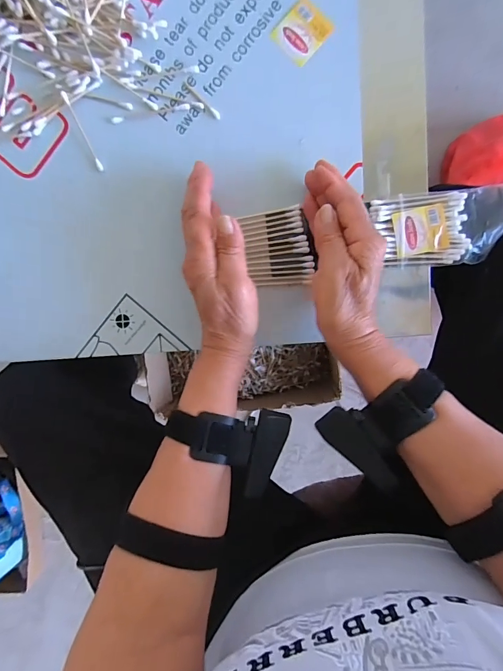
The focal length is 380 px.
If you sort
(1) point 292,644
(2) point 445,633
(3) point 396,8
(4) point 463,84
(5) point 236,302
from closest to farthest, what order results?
(2) point 445,633 < (1) point 292,644 < (5) point 236,302 < (3) point 396,8 < (4) point 463,84

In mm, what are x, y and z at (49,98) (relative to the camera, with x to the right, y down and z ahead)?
(-187, -219, 348)

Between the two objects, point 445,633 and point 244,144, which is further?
point 244,144

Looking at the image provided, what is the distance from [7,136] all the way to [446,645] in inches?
19.18

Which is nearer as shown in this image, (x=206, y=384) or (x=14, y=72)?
(x=206, y=384)

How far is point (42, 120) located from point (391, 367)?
0.378 meters

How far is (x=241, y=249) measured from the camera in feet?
0.949

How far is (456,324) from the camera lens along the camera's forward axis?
14.84 inches

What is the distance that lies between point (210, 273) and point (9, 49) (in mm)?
290

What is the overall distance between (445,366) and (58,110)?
0.444m

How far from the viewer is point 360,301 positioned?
279mm

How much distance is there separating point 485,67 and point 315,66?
674 millimetres

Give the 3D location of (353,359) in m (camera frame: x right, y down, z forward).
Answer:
(0.078, 0.018, 0.290)

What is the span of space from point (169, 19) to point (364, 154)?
211mm

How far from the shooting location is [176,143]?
35.0cm

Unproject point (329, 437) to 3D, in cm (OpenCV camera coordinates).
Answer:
(6.3, 8.2, 30.5)

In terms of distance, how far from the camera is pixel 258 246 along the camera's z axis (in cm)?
35.6

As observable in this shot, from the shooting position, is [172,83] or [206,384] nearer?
[206,384]

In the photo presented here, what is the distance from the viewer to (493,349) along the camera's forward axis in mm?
341

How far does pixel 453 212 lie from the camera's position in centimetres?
32.8

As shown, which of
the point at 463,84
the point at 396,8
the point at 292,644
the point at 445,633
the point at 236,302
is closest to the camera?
the point at 445,633

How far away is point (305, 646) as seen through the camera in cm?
18.3

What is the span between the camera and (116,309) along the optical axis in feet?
1.216
